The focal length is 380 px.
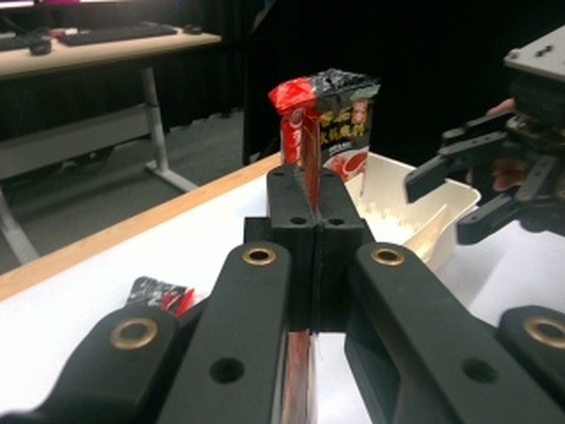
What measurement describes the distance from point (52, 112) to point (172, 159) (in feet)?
2.112

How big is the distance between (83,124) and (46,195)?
0.458 m

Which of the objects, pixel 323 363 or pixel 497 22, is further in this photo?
pixel 497 22

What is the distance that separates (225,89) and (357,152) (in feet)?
7.659

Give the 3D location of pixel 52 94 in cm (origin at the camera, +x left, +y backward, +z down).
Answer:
(115.4, -187.4, -58.9)

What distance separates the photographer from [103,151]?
2.164m

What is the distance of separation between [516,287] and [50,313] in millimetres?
546

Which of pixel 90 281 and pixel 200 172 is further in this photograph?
pixel 200 172

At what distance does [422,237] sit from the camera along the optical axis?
1.563 ft

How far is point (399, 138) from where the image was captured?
46.24 inches

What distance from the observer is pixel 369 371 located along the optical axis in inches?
3.00

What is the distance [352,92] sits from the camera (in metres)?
0.490

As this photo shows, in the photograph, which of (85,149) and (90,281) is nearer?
(90,281)

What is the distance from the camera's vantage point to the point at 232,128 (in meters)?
2.650

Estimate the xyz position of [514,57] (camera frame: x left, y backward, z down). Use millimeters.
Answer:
(-171, -283, -114)

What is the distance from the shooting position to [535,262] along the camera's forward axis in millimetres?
508

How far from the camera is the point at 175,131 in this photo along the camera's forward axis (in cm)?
258.1

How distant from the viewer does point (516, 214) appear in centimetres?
26.2

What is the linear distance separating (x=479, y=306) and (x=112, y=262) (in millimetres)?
453

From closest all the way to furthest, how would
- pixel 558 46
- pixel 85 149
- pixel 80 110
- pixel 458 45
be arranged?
pixel 558 46, pixel 458 45, pixel 85 149, pixel 80 110

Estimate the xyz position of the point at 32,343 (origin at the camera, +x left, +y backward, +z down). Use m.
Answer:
(0.256, -0.383, 0.135)

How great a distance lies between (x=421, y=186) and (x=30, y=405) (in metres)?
0.383

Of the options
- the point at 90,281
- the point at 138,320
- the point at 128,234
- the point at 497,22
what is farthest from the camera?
the point at 497,22
